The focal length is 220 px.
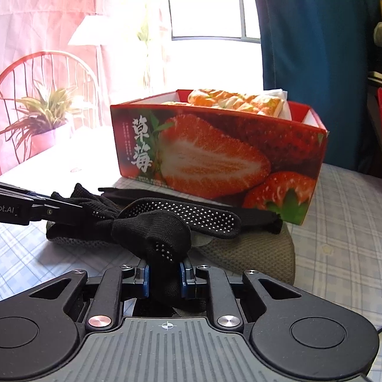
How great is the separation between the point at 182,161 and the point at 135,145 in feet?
0.272

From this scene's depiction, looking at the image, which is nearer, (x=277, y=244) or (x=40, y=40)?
(x=277, y=244)

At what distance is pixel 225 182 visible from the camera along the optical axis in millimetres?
288

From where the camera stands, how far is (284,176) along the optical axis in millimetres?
246

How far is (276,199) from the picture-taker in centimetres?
26.5

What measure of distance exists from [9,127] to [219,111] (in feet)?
1.794

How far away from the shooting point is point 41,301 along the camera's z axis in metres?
0.053

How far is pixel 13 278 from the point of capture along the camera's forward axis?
17.4cm

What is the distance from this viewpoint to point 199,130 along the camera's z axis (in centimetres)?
26.8

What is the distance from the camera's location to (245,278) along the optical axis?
0.278 ft

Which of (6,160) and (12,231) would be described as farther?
(6,160)

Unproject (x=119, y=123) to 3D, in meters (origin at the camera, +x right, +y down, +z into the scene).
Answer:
(-0.108, -0.107, 0.318)

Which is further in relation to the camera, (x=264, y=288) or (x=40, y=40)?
(x=40, y=40)

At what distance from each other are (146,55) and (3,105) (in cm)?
65.5

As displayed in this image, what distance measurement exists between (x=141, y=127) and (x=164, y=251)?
0.232 metres

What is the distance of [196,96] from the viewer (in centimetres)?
35.1

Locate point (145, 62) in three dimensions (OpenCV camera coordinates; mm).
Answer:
(-182, -575, 835)
